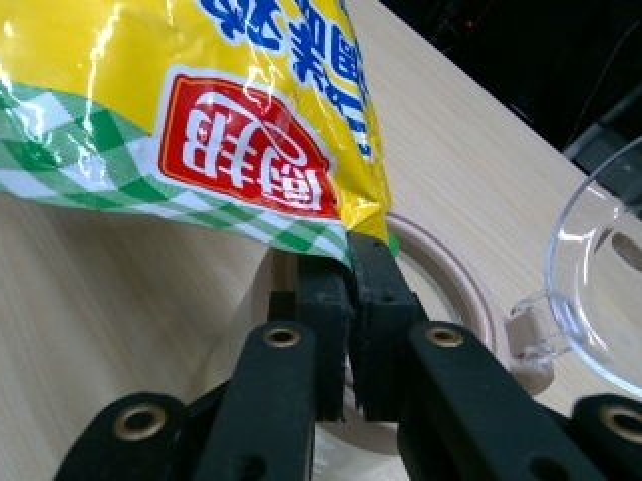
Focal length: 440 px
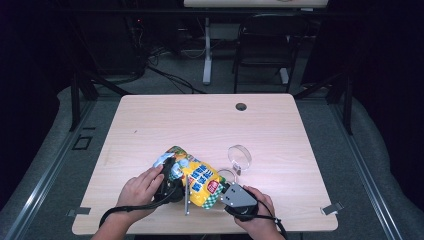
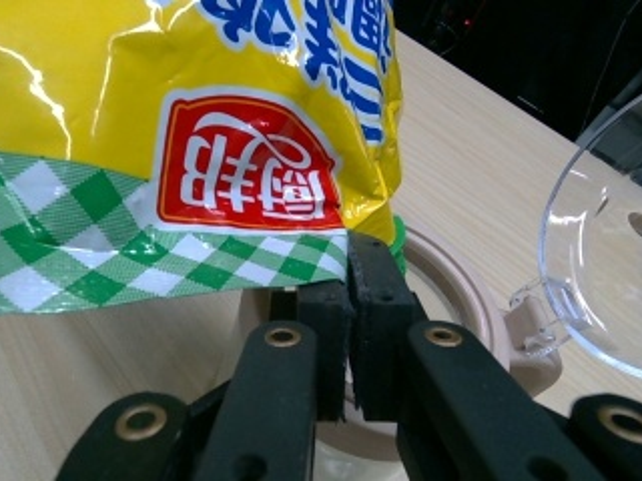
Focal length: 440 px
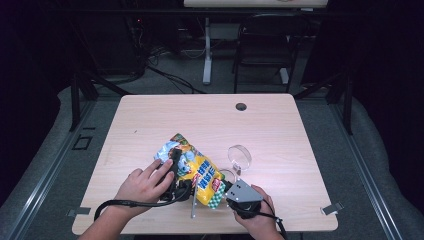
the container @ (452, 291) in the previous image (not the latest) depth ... 14.4 cm.
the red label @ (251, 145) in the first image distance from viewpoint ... 8.3 cm.
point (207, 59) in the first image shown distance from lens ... 7.6 cm.
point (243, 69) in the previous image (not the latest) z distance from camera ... 8.4 cm.
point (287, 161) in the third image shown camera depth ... 9.3 cm.
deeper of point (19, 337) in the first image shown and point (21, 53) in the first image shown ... Point (19, 337) in the first image shown.
